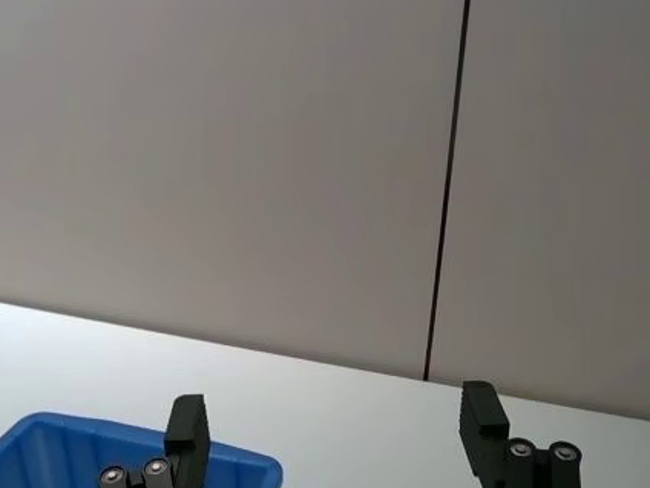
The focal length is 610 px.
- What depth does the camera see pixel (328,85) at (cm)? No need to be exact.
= 50
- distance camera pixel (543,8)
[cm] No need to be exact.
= 44
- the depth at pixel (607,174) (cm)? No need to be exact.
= 47
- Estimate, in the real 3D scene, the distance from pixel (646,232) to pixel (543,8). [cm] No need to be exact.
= 19
